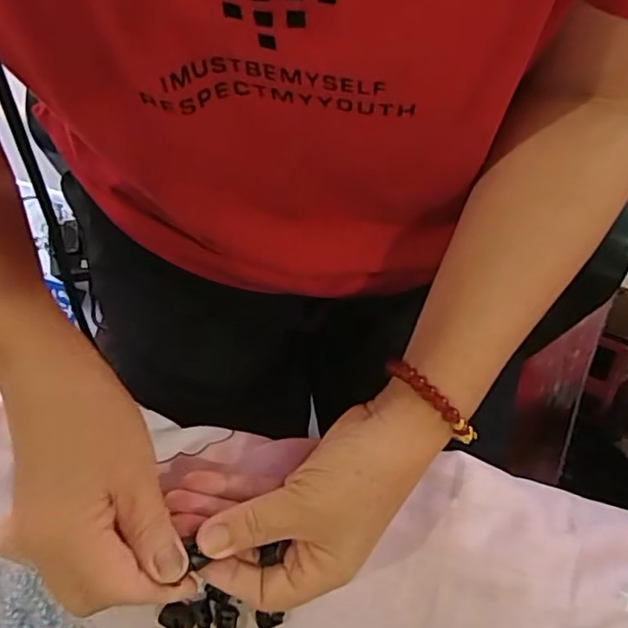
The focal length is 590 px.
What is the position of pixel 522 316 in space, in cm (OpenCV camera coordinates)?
(10.9, 0.2, 30.7)

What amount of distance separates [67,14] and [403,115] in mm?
137

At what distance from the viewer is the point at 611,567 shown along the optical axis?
0.348 m

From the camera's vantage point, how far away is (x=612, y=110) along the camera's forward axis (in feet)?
0.954

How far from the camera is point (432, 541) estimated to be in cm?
33.6

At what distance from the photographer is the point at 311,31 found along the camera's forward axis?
0.765 ft

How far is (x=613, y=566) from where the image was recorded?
1.143ft

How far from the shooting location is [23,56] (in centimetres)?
25.3

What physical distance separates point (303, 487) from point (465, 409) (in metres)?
0.092

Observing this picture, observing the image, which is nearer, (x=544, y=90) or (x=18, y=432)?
(x=18, y=432)

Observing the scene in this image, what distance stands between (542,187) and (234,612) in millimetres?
288

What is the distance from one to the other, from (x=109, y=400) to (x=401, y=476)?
0.482 feet

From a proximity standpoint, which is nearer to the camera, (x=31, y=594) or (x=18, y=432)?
(x=18, y=432)

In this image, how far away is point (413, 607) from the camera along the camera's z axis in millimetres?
328

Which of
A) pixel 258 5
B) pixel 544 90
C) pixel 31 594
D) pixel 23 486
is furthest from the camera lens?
pixel 31 594

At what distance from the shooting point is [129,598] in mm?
278

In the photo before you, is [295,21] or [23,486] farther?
[23,486]

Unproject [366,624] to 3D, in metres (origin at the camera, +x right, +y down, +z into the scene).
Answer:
(0.031, 0.179, 0.330)

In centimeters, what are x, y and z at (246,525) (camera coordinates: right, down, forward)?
(-3.4, 10.8, 29.4)

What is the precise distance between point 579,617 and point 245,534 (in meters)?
0.202

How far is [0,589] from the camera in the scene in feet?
1.123

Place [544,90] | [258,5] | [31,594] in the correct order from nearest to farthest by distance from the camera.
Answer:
[258,5] < [544,90] < [31,594]

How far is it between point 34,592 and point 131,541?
0.387 feet
